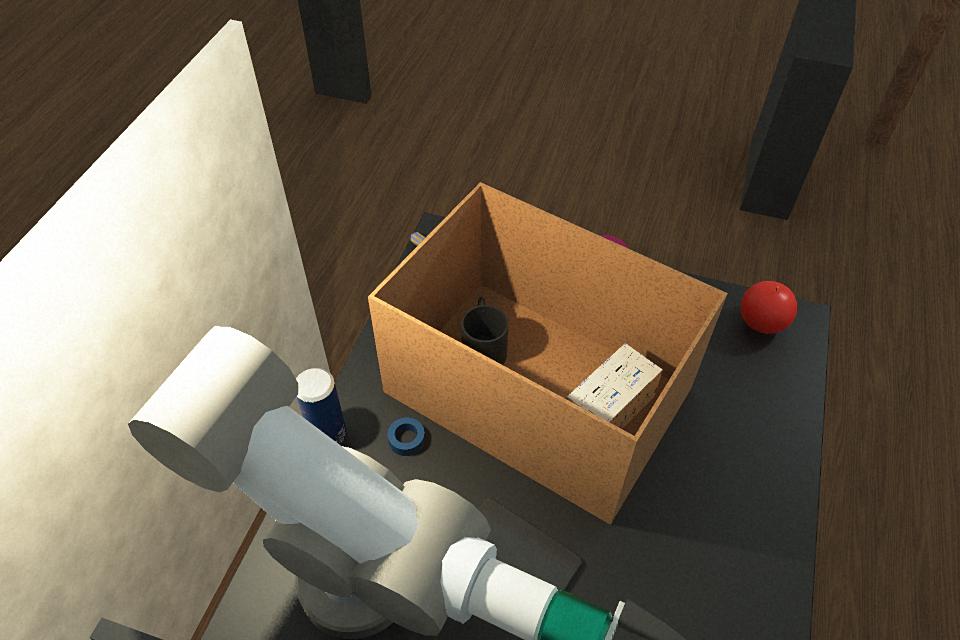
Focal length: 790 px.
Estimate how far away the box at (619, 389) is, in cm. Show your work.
True size ≈ 8.5 cm
Endpoints: (598, 368), (640, 409)
Size in the image = √((640 - 598)² + (409 - 368)²) = 59 px
Depth = focal length × true size / size in the image = 790 × 8.5 / 59 = 113.8 cm
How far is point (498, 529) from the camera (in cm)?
104.1
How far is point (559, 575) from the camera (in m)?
1.004
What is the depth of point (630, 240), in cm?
230.5
